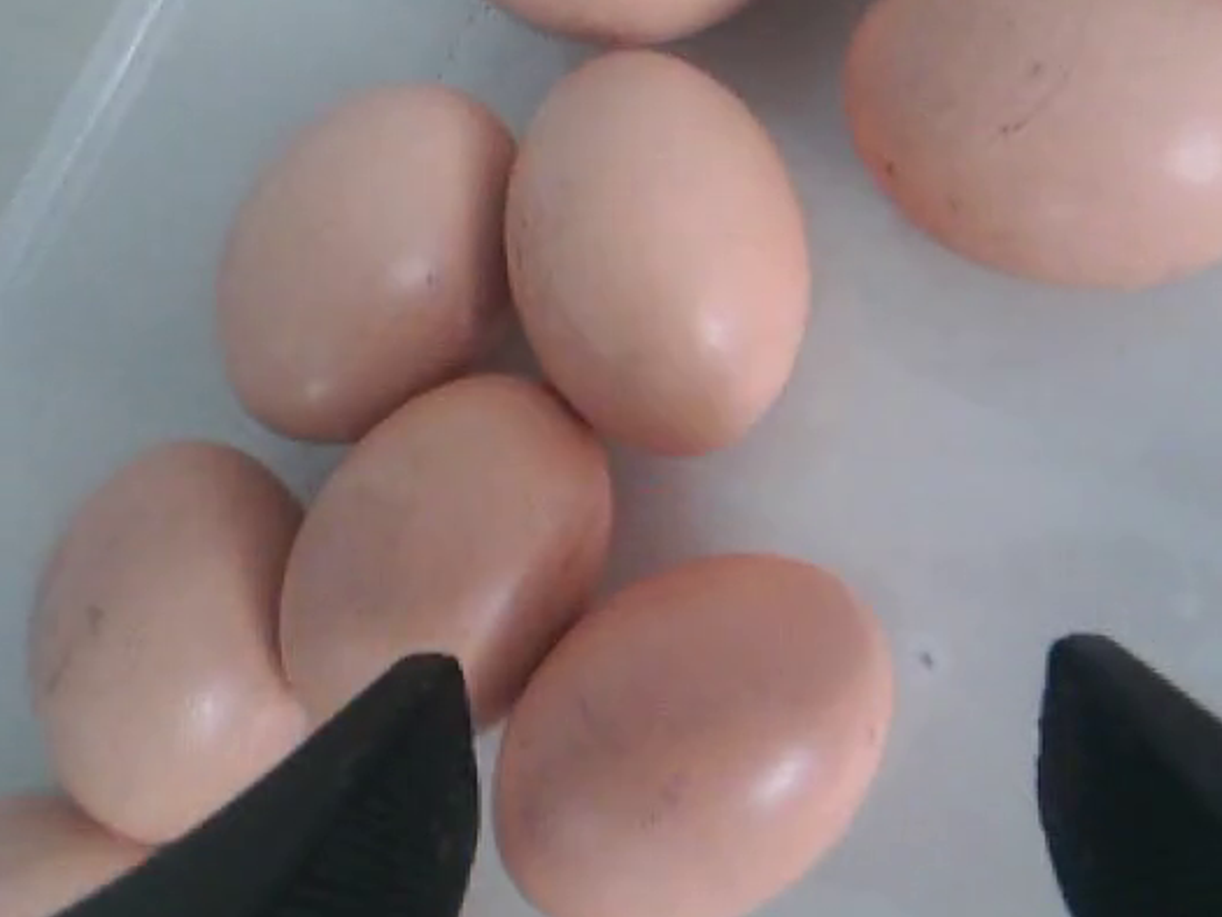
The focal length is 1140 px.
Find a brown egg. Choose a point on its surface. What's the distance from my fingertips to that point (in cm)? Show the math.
Where the fingertips would meet: at (753, 733), depth ≈ 12.0 cm
Brown egg: at (692, 748), depth ≈ 13.6 cm
Forward = object depth - fingertip depth = 13.6 - 12.0 = 1.6 cm
Right of the fingertips ≈ -0.7 cm
Down from the fingertips ≈ 0.6 cm
Total distance = √(forward² + right² + down²) = √(1.6² + (-0.7)² + 0.6²) = 1.8 cm
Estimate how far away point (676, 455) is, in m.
0.161
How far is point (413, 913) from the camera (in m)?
0.093
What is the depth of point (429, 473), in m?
0.154
